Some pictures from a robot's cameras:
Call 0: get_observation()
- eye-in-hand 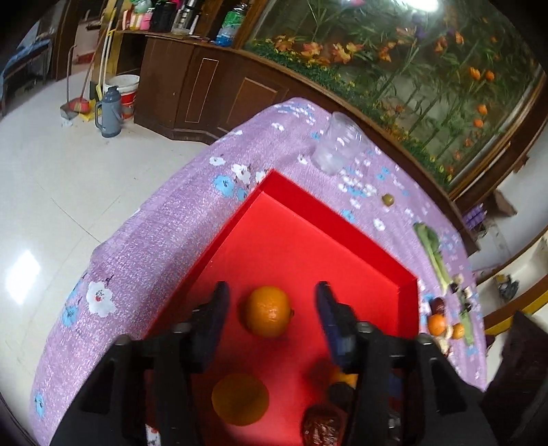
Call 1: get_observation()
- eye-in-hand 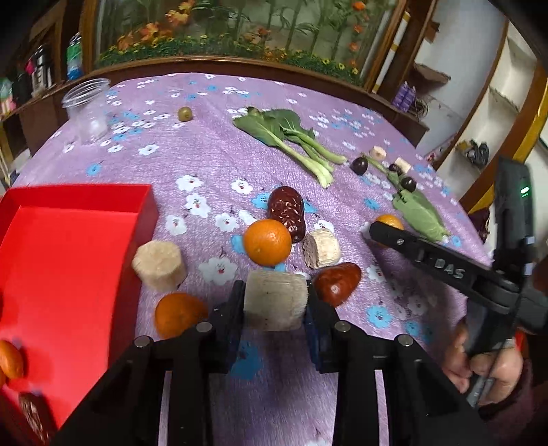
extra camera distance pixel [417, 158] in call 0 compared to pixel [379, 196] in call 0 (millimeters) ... 737
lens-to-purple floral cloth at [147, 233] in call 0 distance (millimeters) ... 144
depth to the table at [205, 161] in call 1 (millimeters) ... 216
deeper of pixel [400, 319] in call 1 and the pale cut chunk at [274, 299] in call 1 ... pixel [400, 319] in call 1
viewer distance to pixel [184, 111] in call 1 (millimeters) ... 256
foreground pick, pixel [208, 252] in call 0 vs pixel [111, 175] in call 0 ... pixel [208, 252] in call 0
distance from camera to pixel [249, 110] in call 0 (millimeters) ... 1182
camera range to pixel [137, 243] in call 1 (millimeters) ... 118
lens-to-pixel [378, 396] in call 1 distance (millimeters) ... 107
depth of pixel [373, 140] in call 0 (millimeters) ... 1105
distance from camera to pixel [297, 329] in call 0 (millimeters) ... 159
